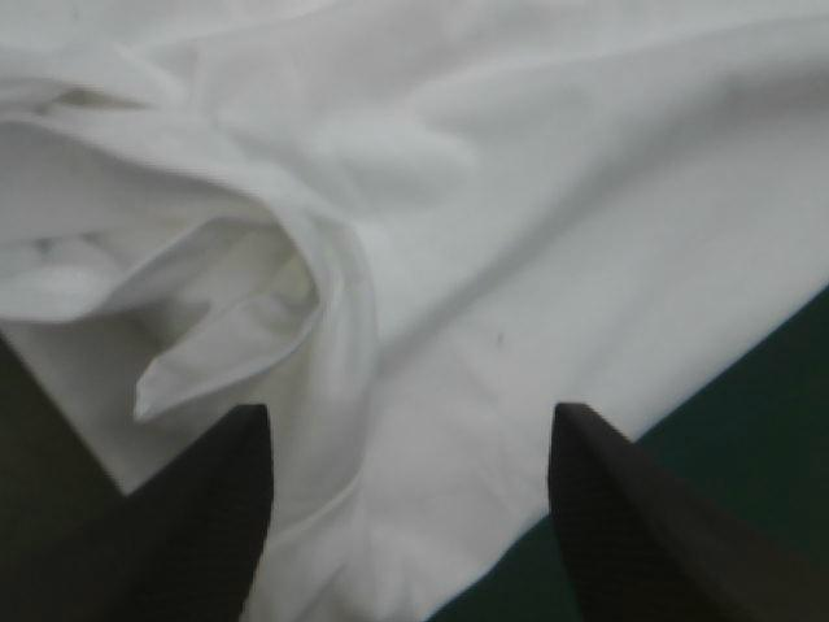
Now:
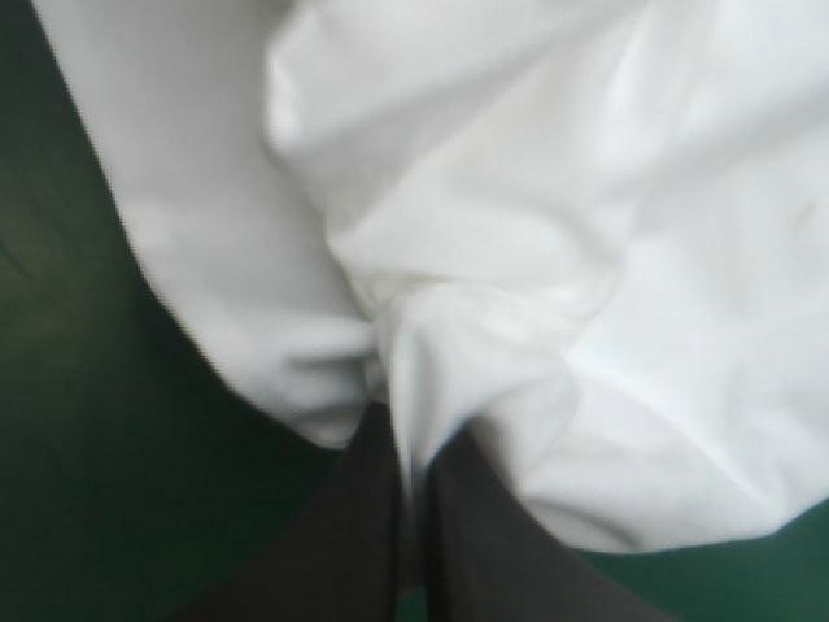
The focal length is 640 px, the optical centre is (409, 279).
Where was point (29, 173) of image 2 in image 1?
[25, 409]
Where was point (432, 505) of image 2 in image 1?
on the gripper
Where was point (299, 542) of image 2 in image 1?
on the gripper
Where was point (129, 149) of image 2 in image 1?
[86, 379]
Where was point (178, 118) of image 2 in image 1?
[113, 353]
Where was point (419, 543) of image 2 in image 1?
on the gripper
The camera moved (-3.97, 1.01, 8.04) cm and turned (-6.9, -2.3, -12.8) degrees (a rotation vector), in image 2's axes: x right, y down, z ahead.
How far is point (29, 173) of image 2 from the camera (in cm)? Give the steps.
Match in image 1: (25, 409)
Lens distortion: small
With the camera's turn undone = (25, 409) rotated by (6.9, 2.3, 12.8) degrees = (52, 247)
Shift in y = 247 - 173 = 74 px
Pixels from centre = 247 - 279 = -32 px
Depth = (focal length · move down - pixels from centre · move ahead) / shift = (640 · 1.01 - (-32) · 8.04) / 74 = (646.4 - (-257.28)) / 74 = 903.68 / 74 = 12.2 cm
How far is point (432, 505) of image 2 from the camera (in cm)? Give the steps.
Match in image 1: it moves with the camera, so can't triangulate
Depth ≈ 8.9 cm
